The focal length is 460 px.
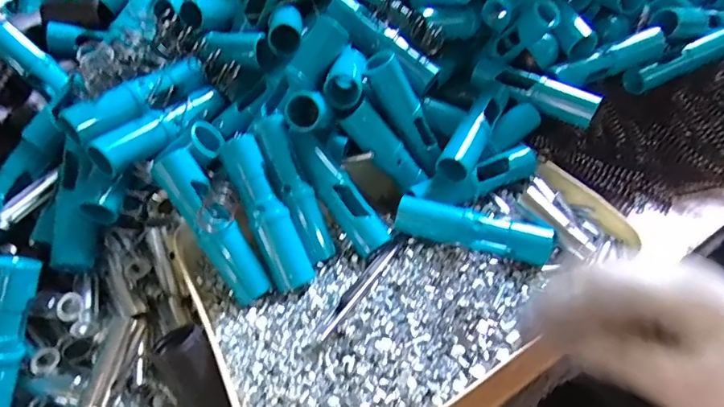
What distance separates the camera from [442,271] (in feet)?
1.180

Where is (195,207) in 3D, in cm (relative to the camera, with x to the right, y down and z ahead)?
(-12.1, 0.3, 33.5)

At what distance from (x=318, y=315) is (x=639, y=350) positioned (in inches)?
7.82

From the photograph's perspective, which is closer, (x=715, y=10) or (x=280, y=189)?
(x=280, y=189)

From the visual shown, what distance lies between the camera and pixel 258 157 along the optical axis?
1.160 feet

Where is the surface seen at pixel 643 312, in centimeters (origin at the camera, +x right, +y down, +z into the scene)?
(13.1, 5.1, 21.6)

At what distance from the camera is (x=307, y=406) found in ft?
0.924

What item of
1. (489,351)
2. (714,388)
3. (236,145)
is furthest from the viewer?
(236,145)

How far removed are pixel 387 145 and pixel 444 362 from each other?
0.605ft

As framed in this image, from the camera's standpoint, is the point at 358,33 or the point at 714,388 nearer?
the point at 714,388

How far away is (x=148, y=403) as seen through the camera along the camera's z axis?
33.5 cm

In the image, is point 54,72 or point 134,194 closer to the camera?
point 134,194

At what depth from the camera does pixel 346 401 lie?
0.927 feet

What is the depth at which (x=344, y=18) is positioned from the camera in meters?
0.437

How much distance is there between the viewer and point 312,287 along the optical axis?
0.356 metres

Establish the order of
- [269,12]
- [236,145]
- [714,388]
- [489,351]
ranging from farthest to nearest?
[269,12] → [236,145] → [489,351] → [714,388]

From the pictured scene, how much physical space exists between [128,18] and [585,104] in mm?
454

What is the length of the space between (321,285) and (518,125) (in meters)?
0.247

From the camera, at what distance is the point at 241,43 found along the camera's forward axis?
406 mm

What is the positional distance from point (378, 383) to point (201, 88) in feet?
0.937

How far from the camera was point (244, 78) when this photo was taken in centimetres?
41.7

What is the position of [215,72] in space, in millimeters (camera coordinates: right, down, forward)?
(-130, -116, 411)

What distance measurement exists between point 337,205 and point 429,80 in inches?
5.80
